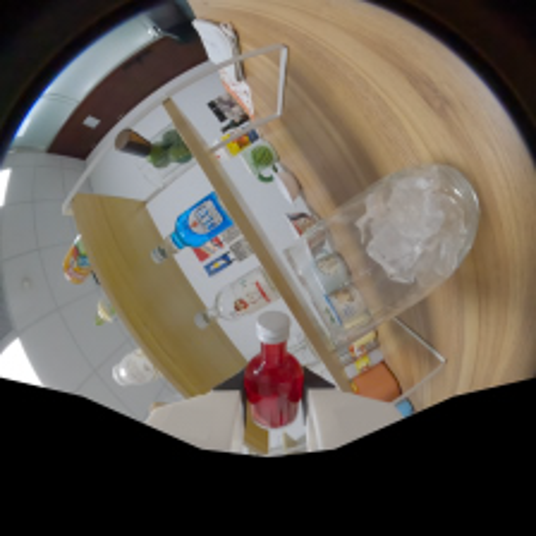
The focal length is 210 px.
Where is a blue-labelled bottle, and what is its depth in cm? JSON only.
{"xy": [204, 221], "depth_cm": 18.0}
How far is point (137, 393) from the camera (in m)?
1.345
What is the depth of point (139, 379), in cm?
22.1
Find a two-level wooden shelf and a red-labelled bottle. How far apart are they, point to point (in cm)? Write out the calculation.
Two-level wooden shelf: pixel (233, 204), depth ≈ 16.3 cm
Red-labelled bottle: pixel (245, 293), depth ≈ 19.5 cm
Offset across the image ≈ 7.5 cm
Depth offset = 19.5 - 16.3 = 3.2 cm
Total distance = √(offset across the image² + depth offset²) = √(7.5² + 3.2²) = 8.2 cm
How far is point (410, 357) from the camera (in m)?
0.369
